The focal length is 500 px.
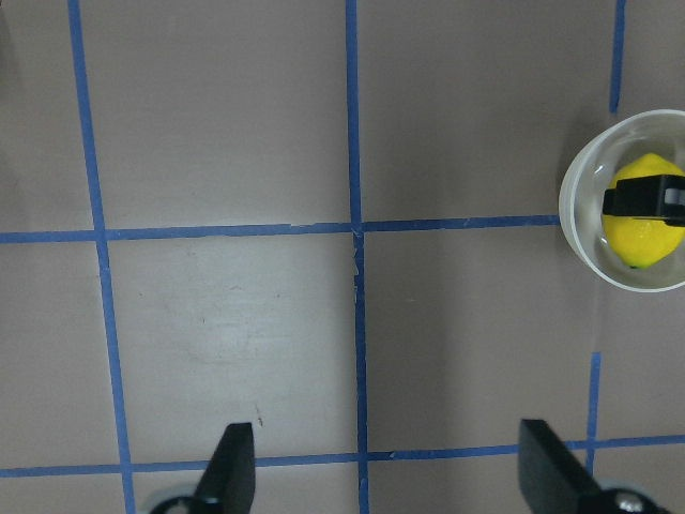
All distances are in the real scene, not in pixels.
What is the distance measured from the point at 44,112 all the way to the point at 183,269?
184 mm

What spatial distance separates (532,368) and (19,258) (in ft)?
1.673

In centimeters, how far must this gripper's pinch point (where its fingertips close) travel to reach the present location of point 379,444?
37.9

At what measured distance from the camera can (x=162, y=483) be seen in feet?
1.676

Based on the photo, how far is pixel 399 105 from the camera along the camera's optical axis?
1.488 ft

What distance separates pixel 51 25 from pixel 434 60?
0.337m

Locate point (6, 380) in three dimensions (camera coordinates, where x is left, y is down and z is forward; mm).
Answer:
(332, 119, 485)

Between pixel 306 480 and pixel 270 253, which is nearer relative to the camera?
pixel 270 253

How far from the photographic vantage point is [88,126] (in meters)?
0.446

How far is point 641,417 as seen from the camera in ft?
1.711

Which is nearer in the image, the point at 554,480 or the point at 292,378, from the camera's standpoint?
the point at 554,480

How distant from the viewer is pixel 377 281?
0.482m

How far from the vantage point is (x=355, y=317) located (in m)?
0.488

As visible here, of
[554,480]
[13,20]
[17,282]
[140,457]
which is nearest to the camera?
[554,480]

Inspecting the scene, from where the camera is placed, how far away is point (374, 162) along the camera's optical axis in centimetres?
46.2

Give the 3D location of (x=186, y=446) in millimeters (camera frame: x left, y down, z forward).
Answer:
(161, 190, 505)

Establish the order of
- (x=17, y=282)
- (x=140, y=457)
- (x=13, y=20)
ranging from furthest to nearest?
(x=140, y=457), (x=17, y=282), (x=13, y=20)

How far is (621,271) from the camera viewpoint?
45.2 centimetres

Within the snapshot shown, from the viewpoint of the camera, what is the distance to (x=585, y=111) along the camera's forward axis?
46.2 centimetres

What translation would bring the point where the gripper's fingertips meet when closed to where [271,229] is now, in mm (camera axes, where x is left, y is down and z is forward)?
(82, -85, 309)

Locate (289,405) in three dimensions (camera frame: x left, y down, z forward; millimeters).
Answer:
(56, 148, 502)

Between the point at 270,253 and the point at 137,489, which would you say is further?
the point at 137,489

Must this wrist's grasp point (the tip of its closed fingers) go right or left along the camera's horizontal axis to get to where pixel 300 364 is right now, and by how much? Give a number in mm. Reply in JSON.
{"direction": "left", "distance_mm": 57}

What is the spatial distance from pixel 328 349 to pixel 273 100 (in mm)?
242

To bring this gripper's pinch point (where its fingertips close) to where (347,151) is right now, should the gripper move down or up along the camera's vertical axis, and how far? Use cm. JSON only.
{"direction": "up", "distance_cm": 15.7}

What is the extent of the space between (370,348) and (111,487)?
304 millimetres

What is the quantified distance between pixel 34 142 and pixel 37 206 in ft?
0.187
